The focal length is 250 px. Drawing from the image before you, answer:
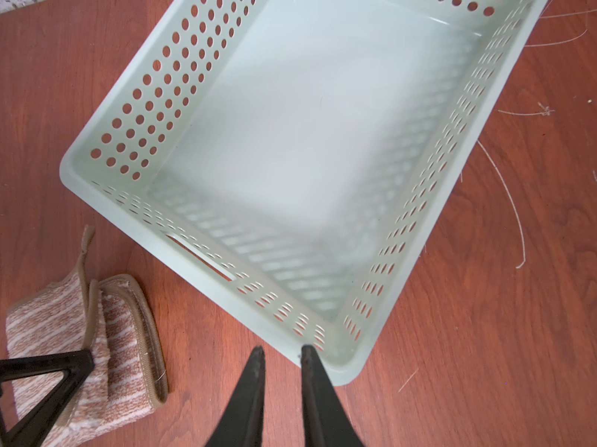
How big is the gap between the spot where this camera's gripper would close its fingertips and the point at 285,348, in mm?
54

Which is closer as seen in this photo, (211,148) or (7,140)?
(211,148)

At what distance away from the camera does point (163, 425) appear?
0.224 m

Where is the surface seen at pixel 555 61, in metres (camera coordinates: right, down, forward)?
(0.249, -0.147, 0.252)

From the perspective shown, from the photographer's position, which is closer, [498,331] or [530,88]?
[498,331]

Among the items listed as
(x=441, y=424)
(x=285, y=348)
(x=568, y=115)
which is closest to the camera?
(x=285, y=348)

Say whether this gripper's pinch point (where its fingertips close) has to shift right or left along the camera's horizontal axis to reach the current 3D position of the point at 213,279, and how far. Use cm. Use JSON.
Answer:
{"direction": "left", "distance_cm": 5.1}

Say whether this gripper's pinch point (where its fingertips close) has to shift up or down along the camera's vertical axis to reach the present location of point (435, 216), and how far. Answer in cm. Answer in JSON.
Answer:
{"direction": "up", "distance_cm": 5.4}

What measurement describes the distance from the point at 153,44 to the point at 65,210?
0.210 meters

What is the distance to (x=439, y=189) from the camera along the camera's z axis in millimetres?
161

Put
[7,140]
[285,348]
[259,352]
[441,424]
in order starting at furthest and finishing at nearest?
[7,140], [441,424], [285,348], [259,352]

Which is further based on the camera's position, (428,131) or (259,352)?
(428,131)

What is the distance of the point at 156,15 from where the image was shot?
0.335 metres

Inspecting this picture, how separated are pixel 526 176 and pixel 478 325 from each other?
0.435ft

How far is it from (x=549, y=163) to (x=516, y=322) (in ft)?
0.446

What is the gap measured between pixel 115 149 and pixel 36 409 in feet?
0.613

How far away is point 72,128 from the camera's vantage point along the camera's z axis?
31.1 cm

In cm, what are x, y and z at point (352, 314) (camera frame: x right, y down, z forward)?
(4.1, 6.5, 19.6)

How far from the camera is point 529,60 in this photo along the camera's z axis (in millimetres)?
255

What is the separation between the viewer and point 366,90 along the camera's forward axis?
0.877 feet

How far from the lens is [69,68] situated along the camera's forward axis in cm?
33.5

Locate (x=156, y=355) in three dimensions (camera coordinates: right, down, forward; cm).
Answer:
(-13.5, 11.7, 23.4)

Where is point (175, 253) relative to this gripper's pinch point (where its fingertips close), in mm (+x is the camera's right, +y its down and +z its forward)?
(-78, -32, 65)

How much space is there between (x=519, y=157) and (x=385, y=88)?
13.8 centimetres

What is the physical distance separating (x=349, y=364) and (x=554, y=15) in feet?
1.226

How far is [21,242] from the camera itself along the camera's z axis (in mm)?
284

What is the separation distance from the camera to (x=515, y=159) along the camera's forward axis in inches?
9.33
